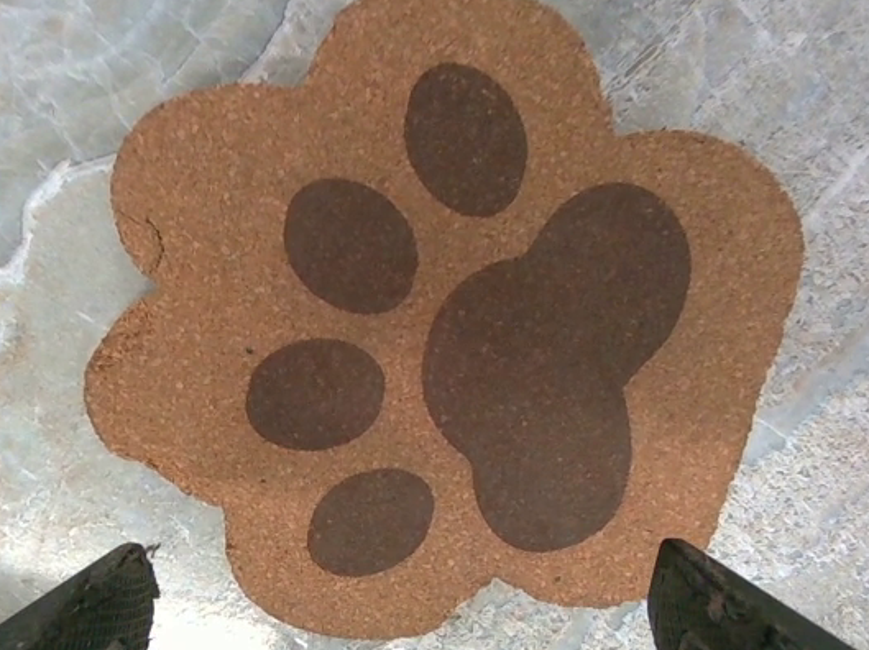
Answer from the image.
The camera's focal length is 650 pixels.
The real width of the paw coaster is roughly 125 mm.
